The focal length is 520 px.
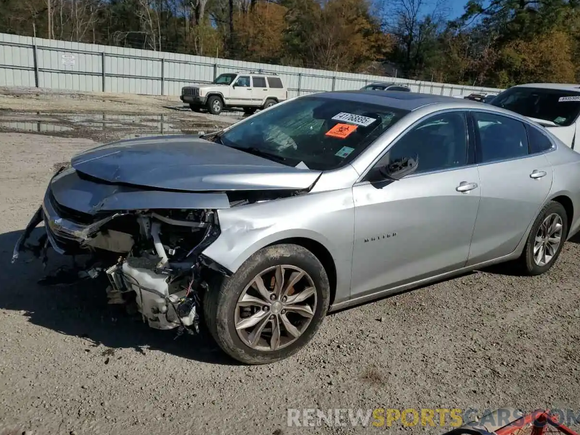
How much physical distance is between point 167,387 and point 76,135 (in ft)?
33.8

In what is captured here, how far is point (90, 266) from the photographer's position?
335 centimetres

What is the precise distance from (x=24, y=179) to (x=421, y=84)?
36.2 m

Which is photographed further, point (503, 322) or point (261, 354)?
point (503, 322)

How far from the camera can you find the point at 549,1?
48.8 m

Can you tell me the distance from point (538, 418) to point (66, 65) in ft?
95.7

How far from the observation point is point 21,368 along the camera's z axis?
9.96 ft

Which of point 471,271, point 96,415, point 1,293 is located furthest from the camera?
point 471,271

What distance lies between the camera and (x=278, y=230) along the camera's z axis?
9.91ft

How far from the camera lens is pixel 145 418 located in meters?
2.70

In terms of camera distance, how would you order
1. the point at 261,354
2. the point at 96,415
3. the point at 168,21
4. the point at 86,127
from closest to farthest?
the point at 96,415 → the point at 261,354 → the point at 86,127 → the point at 168,21

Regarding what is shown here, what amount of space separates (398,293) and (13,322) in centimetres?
290

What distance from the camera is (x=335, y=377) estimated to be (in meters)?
3.18

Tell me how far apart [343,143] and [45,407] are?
242 cm

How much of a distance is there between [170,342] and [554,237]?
3.79m

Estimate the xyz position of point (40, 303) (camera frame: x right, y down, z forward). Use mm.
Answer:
(-1802, 623, 3767)

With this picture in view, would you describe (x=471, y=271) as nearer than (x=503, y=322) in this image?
No

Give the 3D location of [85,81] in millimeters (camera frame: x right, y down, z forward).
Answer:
(-10982, -7299, 27840)

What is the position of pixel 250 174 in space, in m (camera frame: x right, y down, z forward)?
(-0.24, -0.26, 3.16)

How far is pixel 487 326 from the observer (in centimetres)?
400

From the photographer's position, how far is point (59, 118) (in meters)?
15.6

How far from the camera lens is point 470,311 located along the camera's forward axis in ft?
13.9

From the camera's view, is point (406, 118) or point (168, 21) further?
point (168, 21)
